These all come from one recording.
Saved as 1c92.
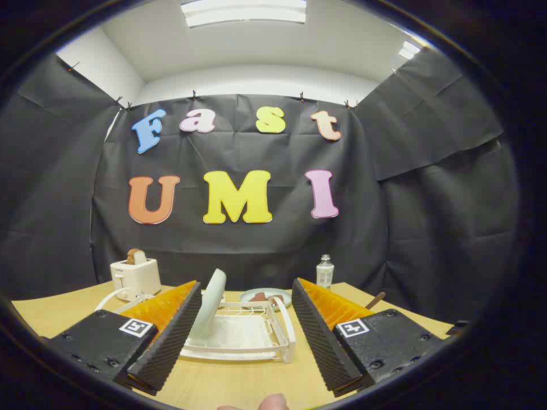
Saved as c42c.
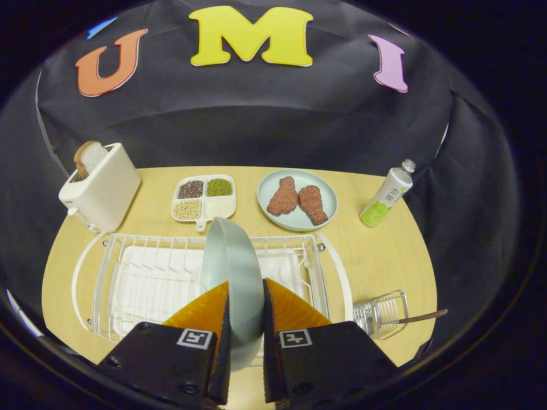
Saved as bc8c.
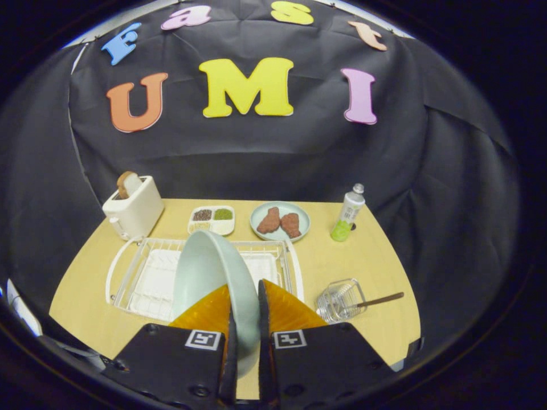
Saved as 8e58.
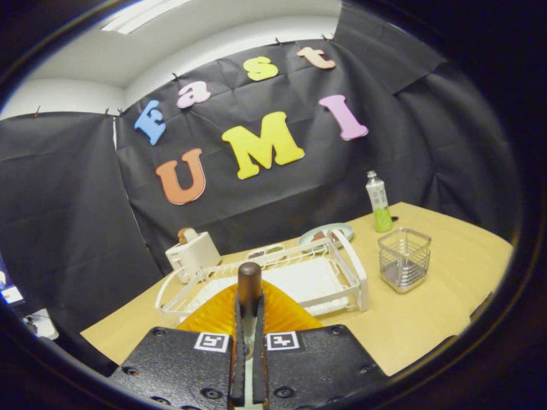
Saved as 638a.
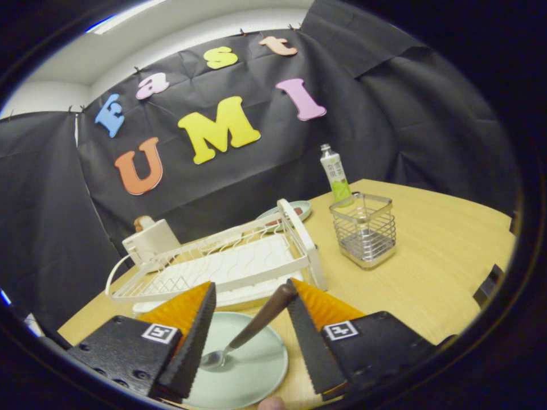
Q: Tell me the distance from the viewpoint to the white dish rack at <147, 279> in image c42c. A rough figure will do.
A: 277 mm
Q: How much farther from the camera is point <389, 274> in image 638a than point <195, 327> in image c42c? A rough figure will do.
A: 135 mm
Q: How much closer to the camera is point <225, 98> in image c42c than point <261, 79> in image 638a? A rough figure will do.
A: 323 mm
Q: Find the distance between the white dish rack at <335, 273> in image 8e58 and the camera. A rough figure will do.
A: 391 mm
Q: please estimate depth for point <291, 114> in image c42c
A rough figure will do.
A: 535 mm
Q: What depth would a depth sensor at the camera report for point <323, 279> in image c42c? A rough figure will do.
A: 268 mm
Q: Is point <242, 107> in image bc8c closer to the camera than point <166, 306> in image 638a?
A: no
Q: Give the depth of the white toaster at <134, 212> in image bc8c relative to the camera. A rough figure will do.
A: 447 mm
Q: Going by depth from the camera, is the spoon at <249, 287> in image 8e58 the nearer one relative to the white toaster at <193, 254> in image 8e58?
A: yes
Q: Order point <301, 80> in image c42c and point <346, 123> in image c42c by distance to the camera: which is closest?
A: point <301, 80> in image c42c
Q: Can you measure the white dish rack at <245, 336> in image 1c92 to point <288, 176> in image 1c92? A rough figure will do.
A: 901 mm
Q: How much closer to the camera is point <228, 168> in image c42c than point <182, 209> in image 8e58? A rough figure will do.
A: 365 mm
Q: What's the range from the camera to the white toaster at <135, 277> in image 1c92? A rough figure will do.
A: 436 mm
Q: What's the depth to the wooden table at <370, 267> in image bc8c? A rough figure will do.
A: 496 mm
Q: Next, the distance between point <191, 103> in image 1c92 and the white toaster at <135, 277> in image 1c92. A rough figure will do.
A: 1246 mm
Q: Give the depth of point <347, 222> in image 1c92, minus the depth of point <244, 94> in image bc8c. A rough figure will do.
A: 410 mm
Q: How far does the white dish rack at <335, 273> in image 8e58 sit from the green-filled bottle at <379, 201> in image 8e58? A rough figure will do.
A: 299 mm
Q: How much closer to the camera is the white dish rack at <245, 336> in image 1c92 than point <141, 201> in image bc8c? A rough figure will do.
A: 151 mm
